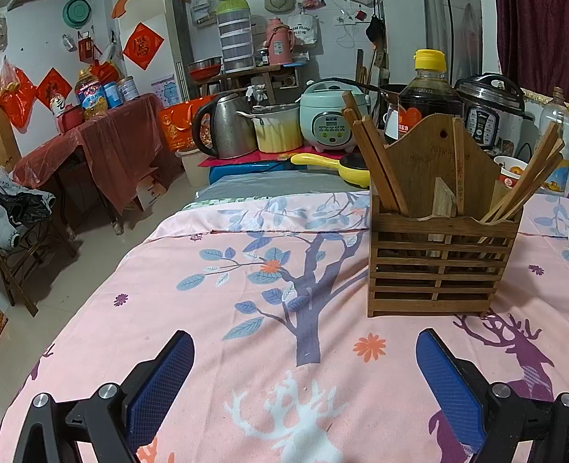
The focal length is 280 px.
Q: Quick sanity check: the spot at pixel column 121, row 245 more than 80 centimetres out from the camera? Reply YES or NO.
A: YES.
